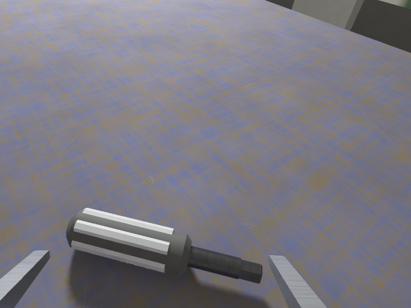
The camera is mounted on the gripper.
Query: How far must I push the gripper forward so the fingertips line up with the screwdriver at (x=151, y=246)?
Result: 0.7 cm
